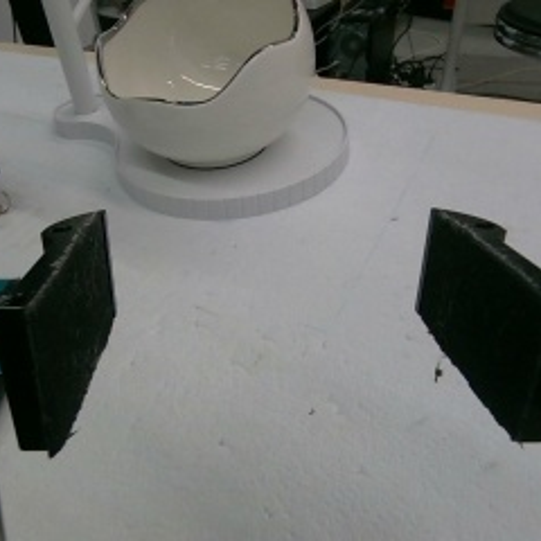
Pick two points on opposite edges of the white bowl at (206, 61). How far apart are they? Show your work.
Real span ≈ 12.2 cm
Opposite edges: (102, 83), (307, 83)
Span in the image = 307 - 102 = 205 px
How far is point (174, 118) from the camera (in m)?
0.270
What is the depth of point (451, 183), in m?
0.306
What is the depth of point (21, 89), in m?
0.511
